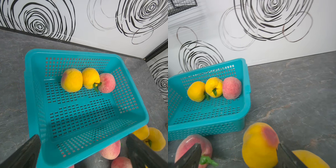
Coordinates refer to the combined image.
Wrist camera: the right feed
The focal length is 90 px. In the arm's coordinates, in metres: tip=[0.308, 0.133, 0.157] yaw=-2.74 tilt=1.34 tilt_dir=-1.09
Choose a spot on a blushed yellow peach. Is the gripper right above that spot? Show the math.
Blushed yellow peach: pixel (259, 145)
Where the gripper would land: (257, 163)
Gap right in the image ≈ 0.007 m
Gap up in the image ≈ 0.020 m
Image right, in the arm's axes = (cos(yaw), sin(yaw)) = (cos(-2.74), sin(-2.74)) = (-0.920, -0.391)
Image up, in the arm's axes = (-sin(yaw), cos(yaw)) = (0.391, -0.920)
Move = gap right × image right + gap up × image up = 0.007 × (-0.920, -0.391) + 0.020 × (0.391, -0.920) = (0.001, -0.021) m
New position = tip + move = (0.308, 0.133) + (0.001, -0.021) = (0.309, 0.112) m
Length of the move = √(0.001² + (-0.021)²) = 0.021 m
Lined up (within 0.02 m)? 0.021 ≥ 0.02, so no
